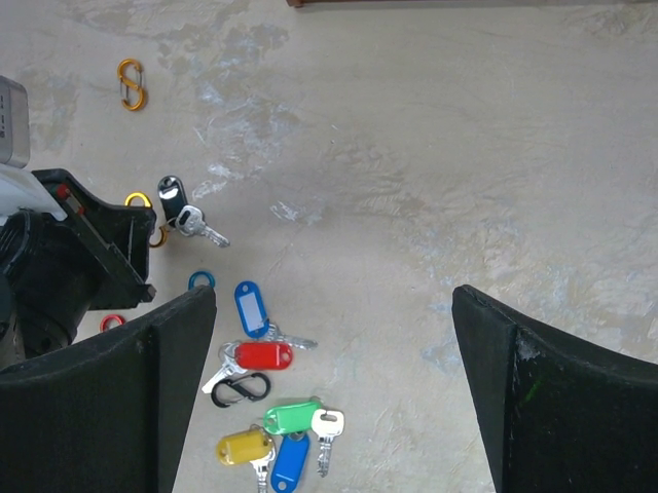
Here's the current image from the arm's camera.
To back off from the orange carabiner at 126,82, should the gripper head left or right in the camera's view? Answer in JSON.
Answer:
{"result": "right"}
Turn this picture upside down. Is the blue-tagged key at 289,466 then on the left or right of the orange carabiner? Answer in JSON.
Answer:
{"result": "left"}
